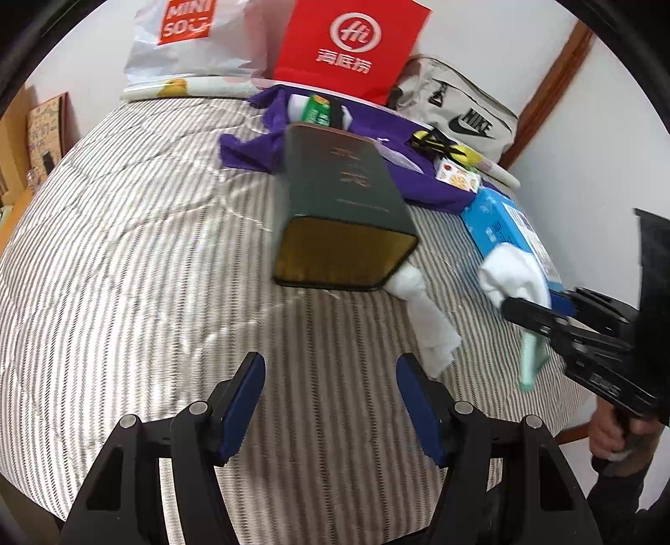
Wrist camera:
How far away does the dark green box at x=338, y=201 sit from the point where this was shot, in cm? 12.7 centimeters
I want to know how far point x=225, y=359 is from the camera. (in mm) 130 millimeters
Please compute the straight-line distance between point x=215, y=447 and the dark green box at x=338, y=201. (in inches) 4.7 inches
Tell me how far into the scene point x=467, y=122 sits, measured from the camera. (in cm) 40.2 centimeters
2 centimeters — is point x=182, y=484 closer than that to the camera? no
